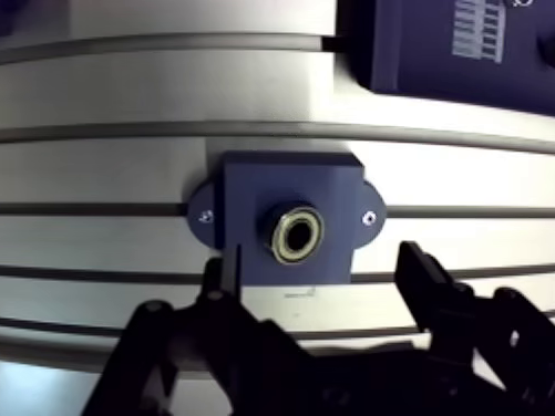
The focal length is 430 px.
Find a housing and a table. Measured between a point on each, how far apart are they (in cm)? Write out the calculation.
Housing: at (256, 188), depth ≈ 22.5 cm
Table: at (57, 166), depth ≈ 24.3 cm
Offset in the image plane ≈ 12.3 cm
Depth offset = 24.3 − 22.5 = 1.8 cm
Straight-line distance = √(offset in the image plane² + depth offset²) = √(12.3² + 1.8²) = 12.4 cm
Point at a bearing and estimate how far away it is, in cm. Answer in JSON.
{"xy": [297, 237], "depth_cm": 23.1}
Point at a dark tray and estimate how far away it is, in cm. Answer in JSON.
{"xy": [489, 79], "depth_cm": 21.6}
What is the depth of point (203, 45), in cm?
22.3
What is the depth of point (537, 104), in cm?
22.0
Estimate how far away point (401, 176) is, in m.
0.250
